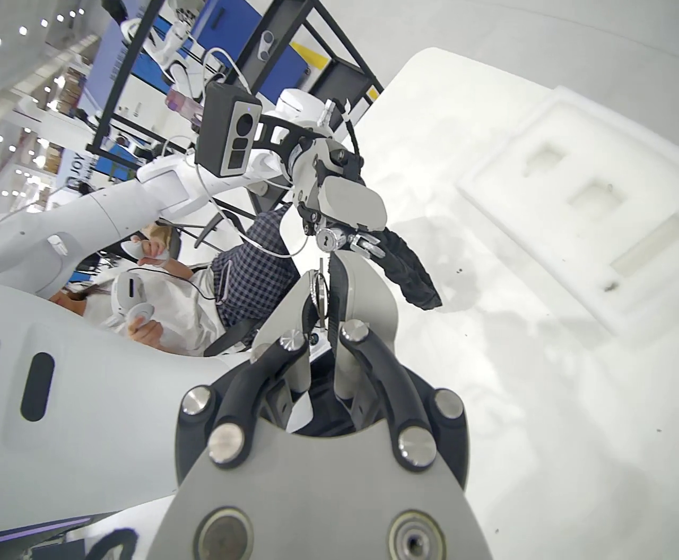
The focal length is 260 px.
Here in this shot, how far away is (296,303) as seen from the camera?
0.346 feet

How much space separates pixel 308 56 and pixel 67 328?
242.4 cm

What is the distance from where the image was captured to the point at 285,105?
315mm

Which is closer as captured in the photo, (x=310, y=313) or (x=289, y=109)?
(x=310, y=313)

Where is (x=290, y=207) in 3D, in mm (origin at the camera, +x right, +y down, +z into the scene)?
(-124, -179, 765)

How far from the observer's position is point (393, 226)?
1.731ft

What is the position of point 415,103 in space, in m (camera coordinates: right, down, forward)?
(0.191, -0.367, 0.553)

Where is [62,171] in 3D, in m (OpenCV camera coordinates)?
(-4.180, -1.482, 3.651)

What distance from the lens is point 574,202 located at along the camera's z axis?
321 millimetres

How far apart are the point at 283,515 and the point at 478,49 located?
1.721 m

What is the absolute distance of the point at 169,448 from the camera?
31.3 cm

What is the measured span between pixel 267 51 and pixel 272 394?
3.629 feet

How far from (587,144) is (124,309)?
42.66 inches

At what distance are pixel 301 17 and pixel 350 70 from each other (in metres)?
0.404

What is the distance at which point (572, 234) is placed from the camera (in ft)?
1.037

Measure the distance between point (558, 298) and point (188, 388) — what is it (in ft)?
1.814

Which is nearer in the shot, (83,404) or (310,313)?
(310,313)

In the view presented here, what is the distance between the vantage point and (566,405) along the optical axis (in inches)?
11.89

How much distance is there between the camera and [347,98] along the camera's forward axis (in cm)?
103.5

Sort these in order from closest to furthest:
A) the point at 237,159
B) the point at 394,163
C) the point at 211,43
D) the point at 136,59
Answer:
the point at 237,159 → the point at 394,163 → the point at 136,59 → the point at 211,43

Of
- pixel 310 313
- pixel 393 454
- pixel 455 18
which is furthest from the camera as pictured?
pixel 455 18

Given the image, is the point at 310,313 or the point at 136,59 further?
the point at 136,59

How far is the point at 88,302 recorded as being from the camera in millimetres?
774
